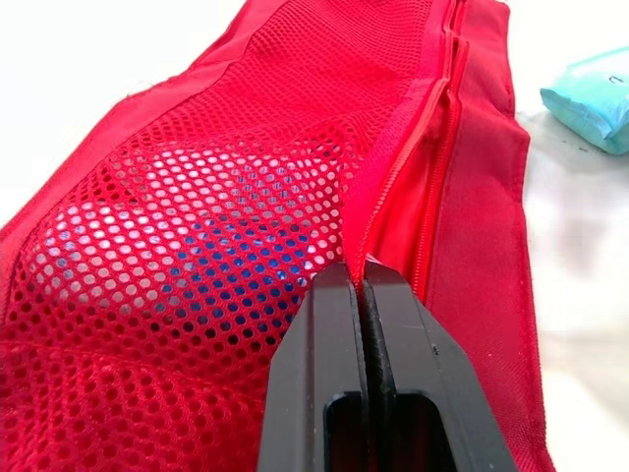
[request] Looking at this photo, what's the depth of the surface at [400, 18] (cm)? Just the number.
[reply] 18.9
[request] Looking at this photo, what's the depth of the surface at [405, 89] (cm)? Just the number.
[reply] 15.8
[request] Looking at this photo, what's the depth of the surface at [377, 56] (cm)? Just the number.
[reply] 17.3
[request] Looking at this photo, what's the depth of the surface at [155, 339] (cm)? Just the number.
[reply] 9.1
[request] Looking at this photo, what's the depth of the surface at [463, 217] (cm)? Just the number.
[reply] 13.2
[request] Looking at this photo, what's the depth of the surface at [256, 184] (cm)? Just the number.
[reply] 11.9
